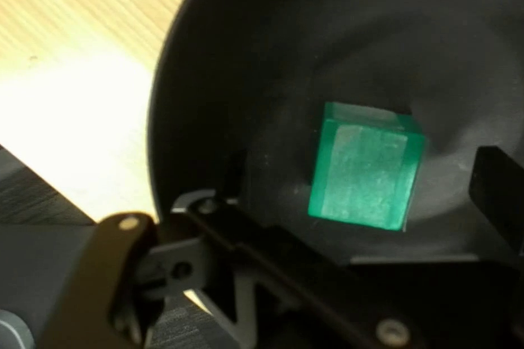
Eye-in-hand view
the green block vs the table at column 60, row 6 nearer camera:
the green block
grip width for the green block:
1.5in
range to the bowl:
5.9in
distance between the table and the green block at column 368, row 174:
6.1in
